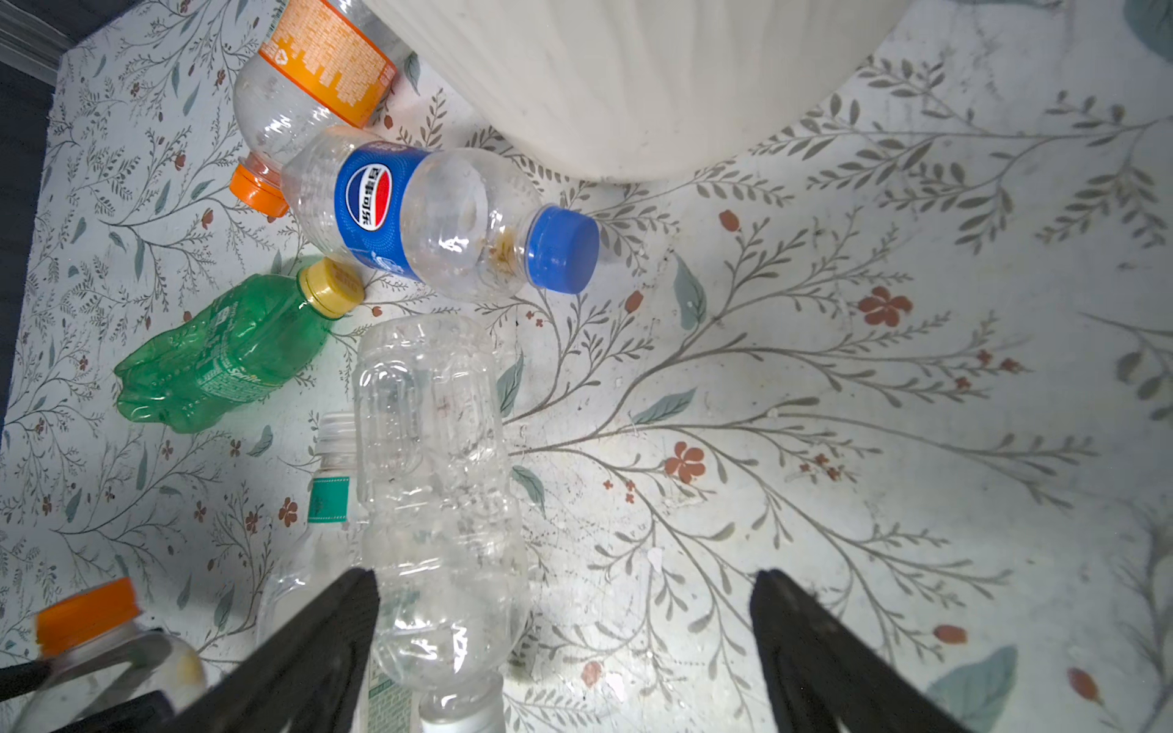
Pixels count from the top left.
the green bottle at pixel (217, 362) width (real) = 2.5 inches
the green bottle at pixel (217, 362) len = 6.3 inches
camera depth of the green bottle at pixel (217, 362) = 8.9 inches
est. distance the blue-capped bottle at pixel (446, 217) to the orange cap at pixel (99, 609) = 9.3 inches
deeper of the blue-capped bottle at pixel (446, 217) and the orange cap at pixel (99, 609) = the orange cap
